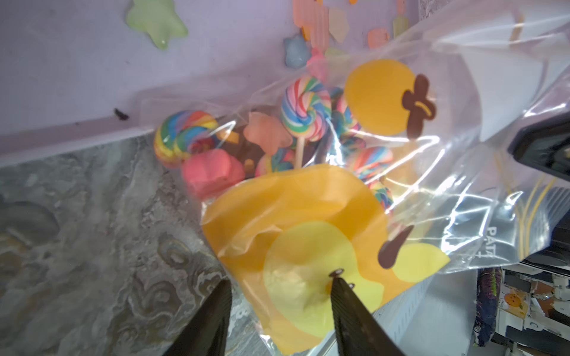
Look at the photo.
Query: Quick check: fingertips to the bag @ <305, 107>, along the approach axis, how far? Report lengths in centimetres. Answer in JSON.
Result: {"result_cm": 1.7}
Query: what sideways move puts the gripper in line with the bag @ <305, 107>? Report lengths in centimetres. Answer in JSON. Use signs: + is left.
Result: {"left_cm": -0.9}
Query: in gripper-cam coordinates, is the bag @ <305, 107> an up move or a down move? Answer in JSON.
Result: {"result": "up"}
